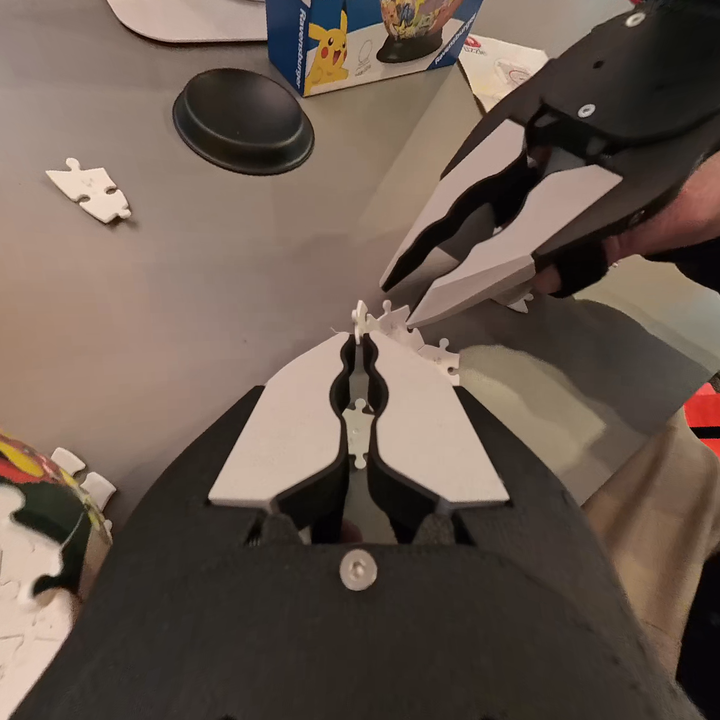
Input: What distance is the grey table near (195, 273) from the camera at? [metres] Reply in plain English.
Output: The grey table near (195, 273) has a depth from the camera of 0.165 m.
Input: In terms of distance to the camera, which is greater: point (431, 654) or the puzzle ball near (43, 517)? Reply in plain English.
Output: Of point (431, 654) and the puzzle ball near (43, 517), the more distant from the viewpoint is the puzzle ball near (43, 517).
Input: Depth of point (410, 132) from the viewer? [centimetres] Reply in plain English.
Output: Along the camera's viewing axis, point (410, 132) is 25.5 cm out.
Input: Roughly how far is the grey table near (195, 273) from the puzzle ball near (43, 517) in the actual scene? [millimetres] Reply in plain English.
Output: From the grey table near (195, 273) to the puzzle ball near (43, 517) it is 132 mm.
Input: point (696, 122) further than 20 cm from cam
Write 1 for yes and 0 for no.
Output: 0
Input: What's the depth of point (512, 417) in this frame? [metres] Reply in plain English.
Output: The depth of point (512, 417) is 0.184 m.
